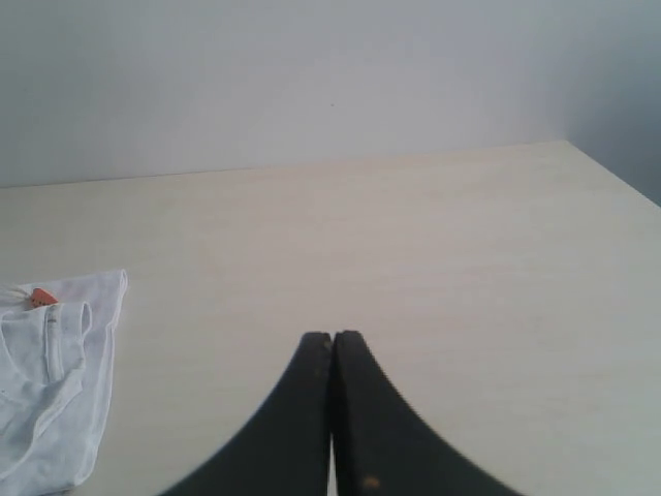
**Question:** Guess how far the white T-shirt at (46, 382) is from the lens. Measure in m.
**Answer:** 0.372 m

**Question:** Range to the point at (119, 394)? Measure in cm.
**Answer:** 37.2 cm

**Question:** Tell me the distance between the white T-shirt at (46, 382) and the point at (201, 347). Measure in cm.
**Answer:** 11.0 cm

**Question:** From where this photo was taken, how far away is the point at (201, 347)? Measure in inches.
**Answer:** 16.1 in

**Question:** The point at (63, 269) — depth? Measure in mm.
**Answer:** 505 mm

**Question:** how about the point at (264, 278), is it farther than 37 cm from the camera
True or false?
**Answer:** true

